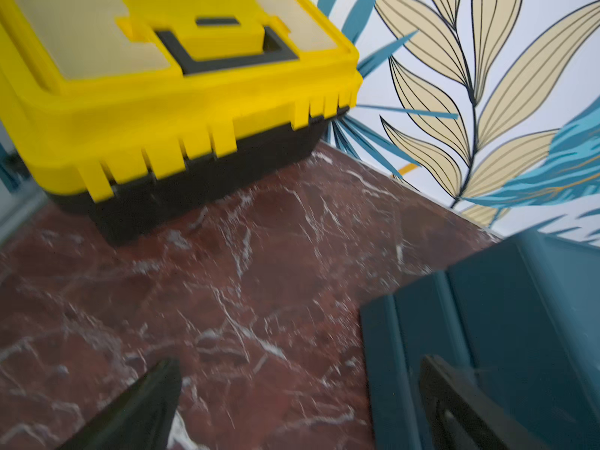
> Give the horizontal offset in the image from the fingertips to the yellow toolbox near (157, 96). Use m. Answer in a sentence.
The left-right offset of the yellow toolbox near (157, 96) with respect to the end effector is 0.100 m to the left.
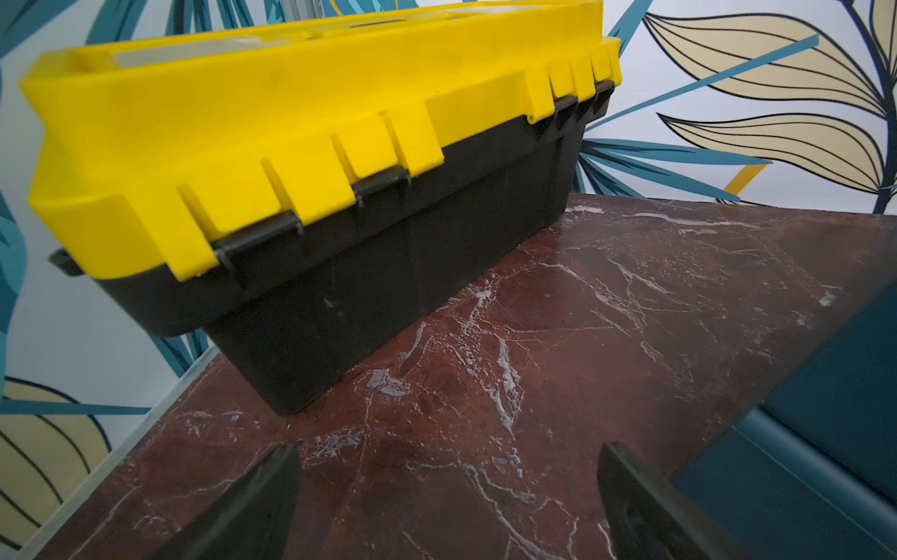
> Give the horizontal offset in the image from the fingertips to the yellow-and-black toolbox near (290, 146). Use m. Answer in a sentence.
The left-right offset of the yellow-and-black toolbox near (290, 146) with respect to the end effector is 0.059 m to the left.
